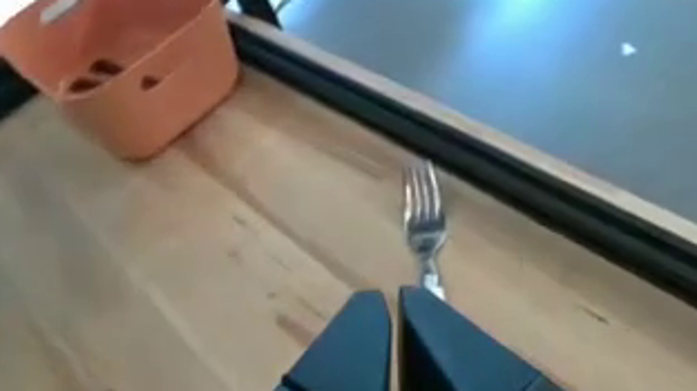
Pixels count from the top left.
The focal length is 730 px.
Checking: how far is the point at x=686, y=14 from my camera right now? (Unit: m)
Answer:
The point at x=686, y=14 appears at a camera distance of 1.779 m.
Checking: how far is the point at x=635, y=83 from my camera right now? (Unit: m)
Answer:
The depth of the point at x=635, y=83 is 1.675 m.
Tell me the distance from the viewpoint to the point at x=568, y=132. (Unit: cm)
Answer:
The estimated depth of the point at x=568, y=132 from the camera is 163.4 cm.
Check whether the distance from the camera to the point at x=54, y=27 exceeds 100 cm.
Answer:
Nope.
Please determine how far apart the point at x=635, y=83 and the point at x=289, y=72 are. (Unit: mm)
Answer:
Measured in 3D, the distance from the point at x=635, y=83 to the point at x=289, y=72 is 1328 mm.
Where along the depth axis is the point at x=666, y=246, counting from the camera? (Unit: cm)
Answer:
The camera is separated from the point at x=666, y=246 by 36.2 cm.
